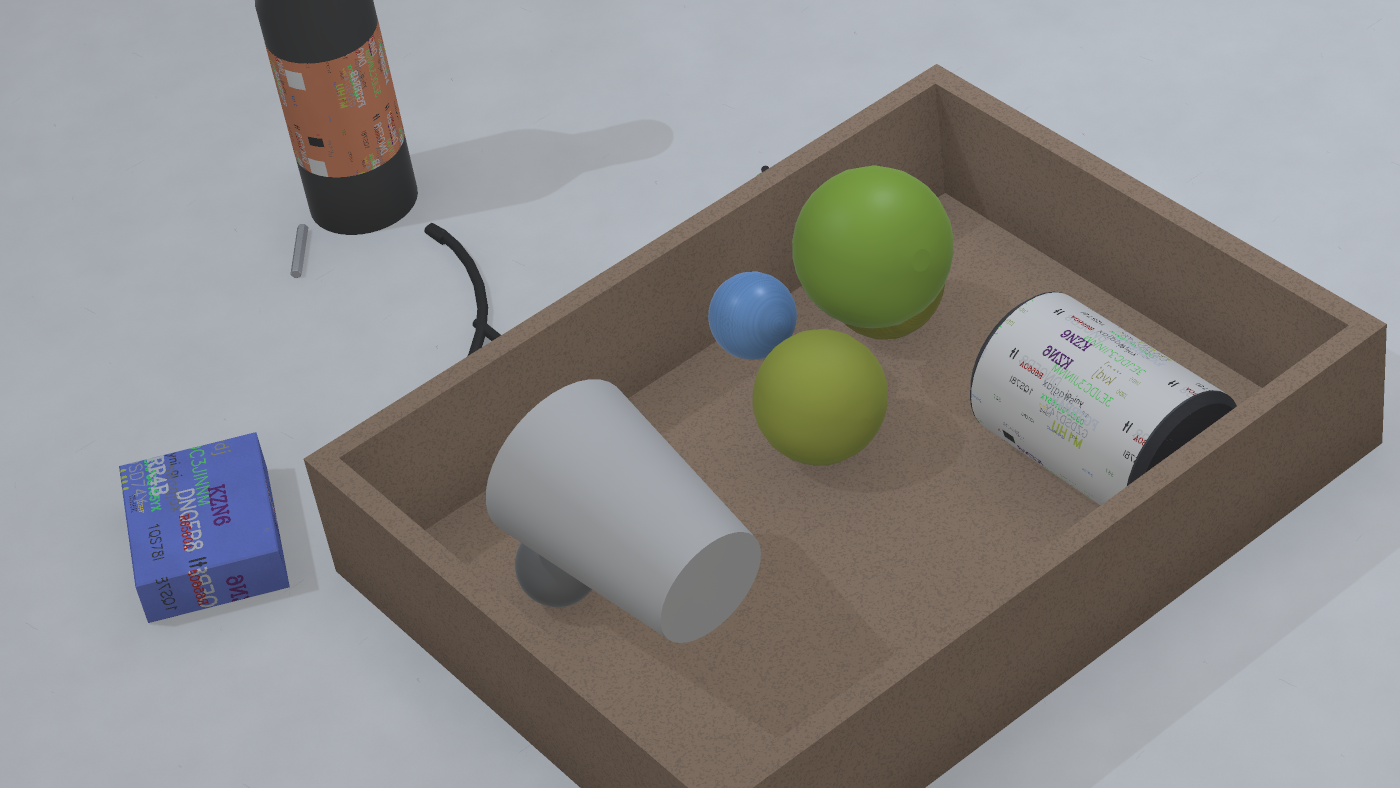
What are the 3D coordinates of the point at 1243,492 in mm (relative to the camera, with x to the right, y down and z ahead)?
(245, 44, 1383)

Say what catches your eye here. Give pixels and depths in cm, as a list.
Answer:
- can [1086,395]: 139.1 cm

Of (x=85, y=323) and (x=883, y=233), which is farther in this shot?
(x=85, y=323)

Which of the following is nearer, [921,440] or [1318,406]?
[1318,406]

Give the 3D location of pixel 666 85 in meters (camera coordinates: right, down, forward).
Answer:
(-0.019, -0.173, 1.722)

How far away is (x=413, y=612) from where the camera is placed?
4.615ft

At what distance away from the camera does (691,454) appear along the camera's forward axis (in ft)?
4.90

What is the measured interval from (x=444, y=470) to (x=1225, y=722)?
390 millimetres

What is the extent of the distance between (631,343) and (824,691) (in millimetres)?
230

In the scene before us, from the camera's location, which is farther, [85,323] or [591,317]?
[85,323]

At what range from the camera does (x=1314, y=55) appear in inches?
65.75

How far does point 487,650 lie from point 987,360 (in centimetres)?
27.2

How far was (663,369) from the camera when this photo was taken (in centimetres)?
153.6

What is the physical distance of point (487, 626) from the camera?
133.6 cm

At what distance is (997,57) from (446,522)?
1.449 ft

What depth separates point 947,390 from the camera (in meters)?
1.50

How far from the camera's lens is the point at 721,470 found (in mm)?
1482

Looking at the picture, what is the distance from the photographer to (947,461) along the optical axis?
4.816 feet
